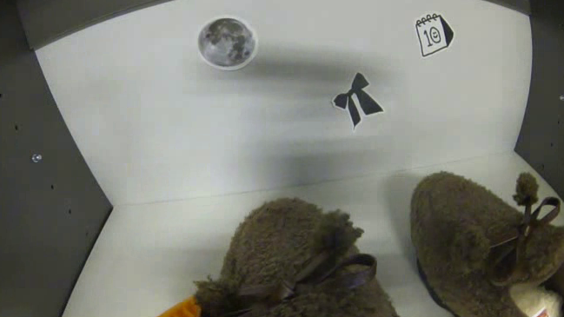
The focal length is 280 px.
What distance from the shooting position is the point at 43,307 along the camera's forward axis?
116 mm

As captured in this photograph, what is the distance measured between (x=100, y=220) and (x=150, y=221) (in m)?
0.06

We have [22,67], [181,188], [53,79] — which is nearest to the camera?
[22,67]

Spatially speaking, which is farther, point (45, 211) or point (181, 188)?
point (181, 188)

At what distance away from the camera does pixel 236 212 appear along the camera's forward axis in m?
0.25

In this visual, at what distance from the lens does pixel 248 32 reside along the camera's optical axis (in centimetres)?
17.7

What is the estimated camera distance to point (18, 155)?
0.13 meters

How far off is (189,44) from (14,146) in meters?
0.15

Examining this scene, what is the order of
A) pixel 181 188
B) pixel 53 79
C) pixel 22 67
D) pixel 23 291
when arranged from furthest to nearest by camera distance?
1. pixel 181 188
2. pixel 53 79
3. pixel 22 67
4. pixel 23 291

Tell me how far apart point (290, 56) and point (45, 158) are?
0.699 ft

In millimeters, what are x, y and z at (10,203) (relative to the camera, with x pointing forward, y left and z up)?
(117, 180, -32)

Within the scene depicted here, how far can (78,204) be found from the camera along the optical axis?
200mm

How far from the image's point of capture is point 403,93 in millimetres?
219

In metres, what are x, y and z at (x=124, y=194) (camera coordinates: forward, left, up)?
(0.248, 0.159, -0.041)

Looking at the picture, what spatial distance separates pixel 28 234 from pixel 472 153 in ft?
1.41

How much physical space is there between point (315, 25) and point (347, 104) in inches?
3.03

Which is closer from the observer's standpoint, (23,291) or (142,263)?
(23,291)

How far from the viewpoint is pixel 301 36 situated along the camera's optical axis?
18.2 centimetres

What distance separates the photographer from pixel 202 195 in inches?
10.31

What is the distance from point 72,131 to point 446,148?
37.0 cm

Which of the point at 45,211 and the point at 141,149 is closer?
the point at 45,211

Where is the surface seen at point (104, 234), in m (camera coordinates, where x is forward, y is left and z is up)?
(0.232, 0.179, -0.087)

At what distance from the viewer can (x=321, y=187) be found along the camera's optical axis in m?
0.27
